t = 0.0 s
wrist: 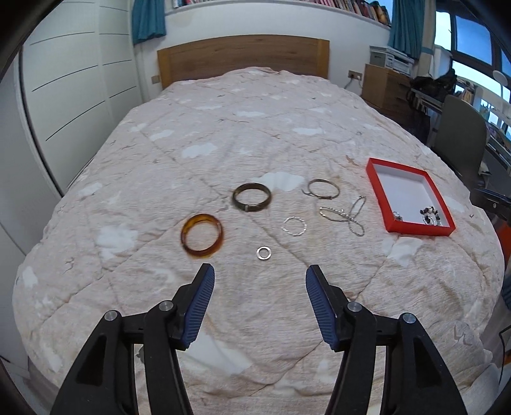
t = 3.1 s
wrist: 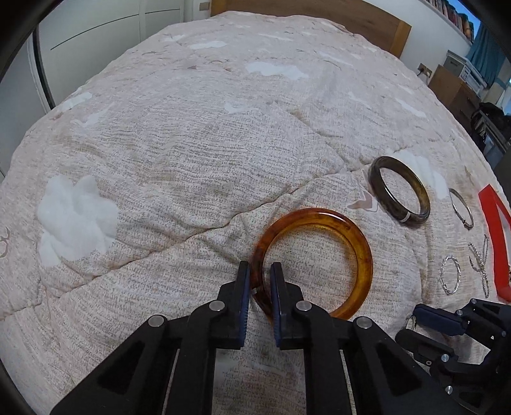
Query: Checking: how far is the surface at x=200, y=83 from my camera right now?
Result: 196 mm
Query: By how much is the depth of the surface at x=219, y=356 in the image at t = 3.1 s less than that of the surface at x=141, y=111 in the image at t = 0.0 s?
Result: 812 mm
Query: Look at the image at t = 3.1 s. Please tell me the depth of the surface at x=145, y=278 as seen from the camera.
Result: 91 mm
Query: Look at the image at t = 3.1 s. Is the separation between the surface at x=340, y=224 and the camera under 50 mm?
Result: no
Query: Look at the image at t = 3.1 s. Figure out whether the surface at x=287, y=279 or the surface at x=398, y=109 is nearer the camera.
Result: the surface at x=287, y=279
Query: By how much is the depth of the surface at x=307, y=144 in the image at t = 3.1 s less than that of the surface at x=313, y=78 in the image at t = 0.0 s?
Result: 1048 mm
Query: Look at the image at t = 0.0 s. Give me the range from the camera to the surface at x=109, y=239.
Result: 304 mm
